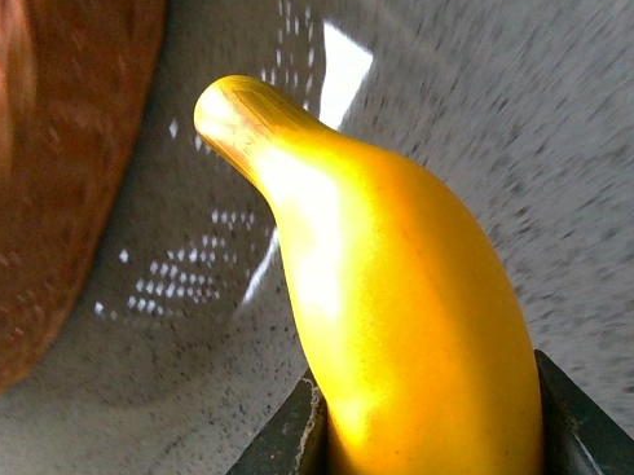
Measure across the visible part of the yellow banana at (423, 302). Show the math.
Real size ≈ 3.3 cm
Edge pixels: (302, 339), (506, 278)
Apparent size = √((506 − 302)² + (339 − 278)²) = 213 px
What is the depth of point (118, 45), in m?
0.189
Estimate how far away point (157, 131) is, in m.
0.215
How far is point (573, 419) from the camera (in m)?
0.079
